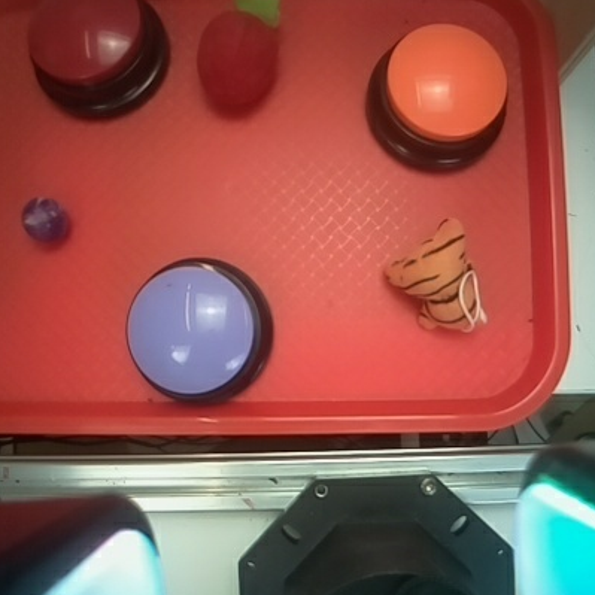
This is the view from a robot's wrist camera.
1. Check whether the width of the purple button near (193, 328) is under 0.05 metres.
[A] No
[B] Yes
[A]
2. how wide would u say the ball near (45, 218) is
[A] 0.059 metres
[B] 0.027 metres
[B]
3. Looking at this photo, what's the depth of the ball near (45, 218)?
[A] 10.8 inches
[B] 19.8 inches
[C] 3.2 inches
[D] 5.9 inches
[A]
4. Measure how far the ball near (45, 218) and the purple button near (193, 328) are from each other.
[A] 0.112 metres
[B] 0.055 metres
[A]
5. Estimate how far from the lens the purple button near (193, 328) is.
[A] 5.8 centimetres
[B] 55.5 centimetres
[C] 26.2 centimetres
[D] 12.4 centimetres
[C]
